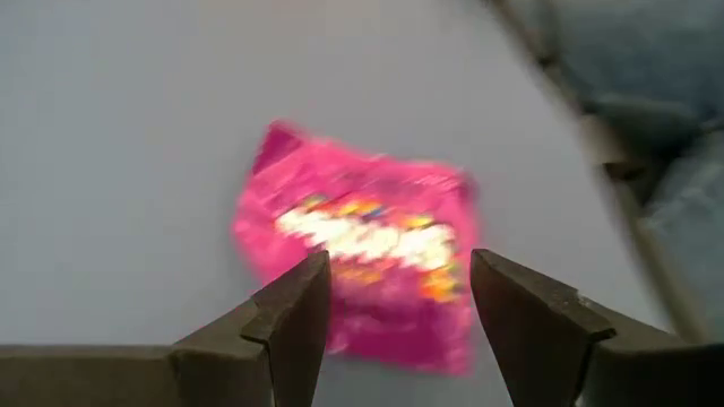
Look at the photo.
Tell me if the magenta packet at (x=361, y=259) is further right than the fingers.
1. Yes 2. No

2. No

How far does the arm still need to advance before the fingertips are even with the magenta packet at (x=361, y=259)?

0.8 cm

